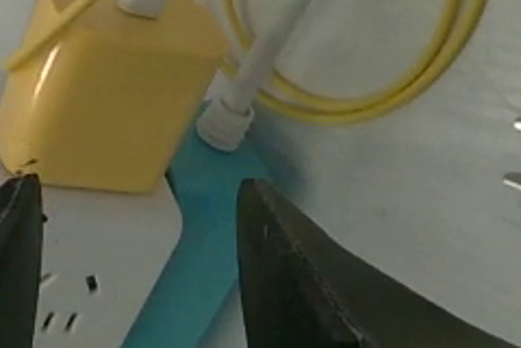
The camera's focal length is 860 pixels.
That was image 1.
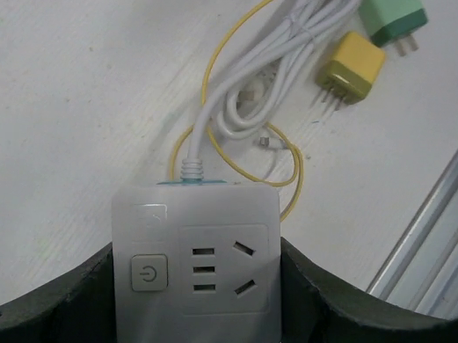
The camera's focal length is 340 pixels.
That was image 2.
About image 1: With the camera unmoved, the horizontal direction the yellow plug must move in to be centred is right.
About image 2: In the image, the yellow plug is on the right.
